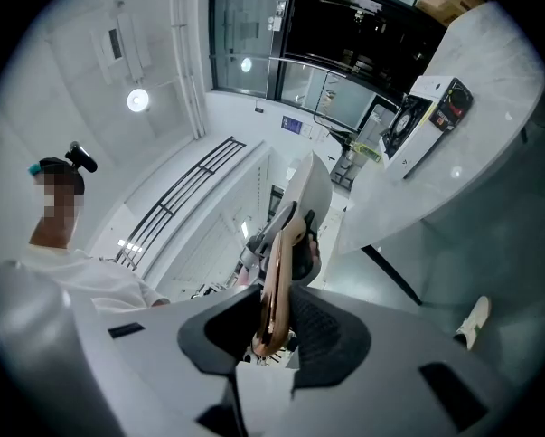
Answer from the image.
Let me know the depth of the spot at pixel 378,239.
In camera coordinates, the spot at pixel 378,239 has a depth of 360 mm.
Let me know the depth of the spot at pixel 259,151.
In camera coordinates, the spot at pixel 259,151 has a depth of 3209 mm.
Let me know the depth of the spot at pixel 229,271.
In camera coordinates, the spot at pixel 229,271 has a depth of 4856 mm.
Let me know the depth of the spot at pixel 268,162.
In camera coordinates, the spot at pixel 268,162 has a depth of 3636 mm.
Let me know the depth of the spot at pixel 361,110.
In camera coordinates, the spot at pixel 361,110 has a depth of 1804 mm.
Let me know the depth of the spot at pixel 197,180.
In camera coordinates, the spot at pixel 197,180 has a depth of 2774 mm.
